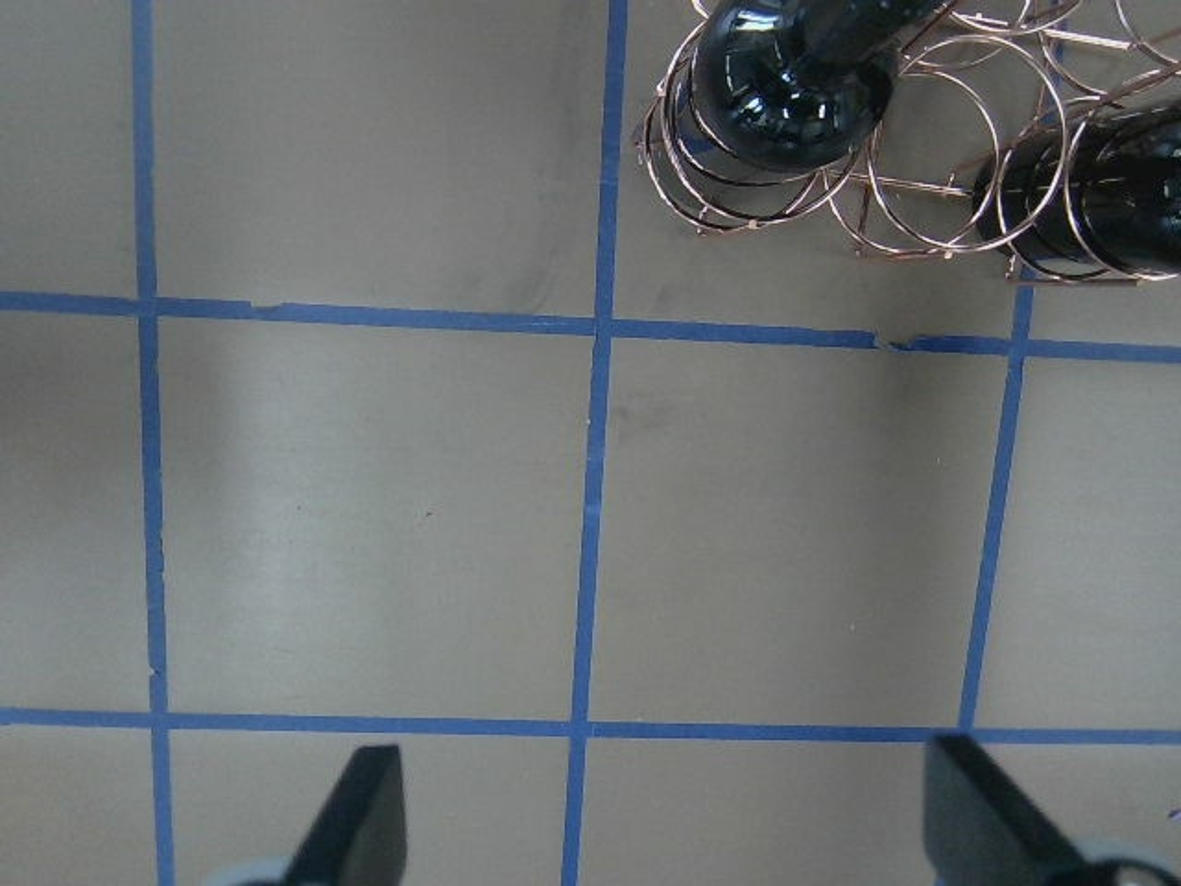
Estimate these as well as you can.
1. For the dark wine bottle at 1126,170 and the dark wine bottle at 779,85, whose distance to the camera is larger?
The dark wine bottle at 1126,170.
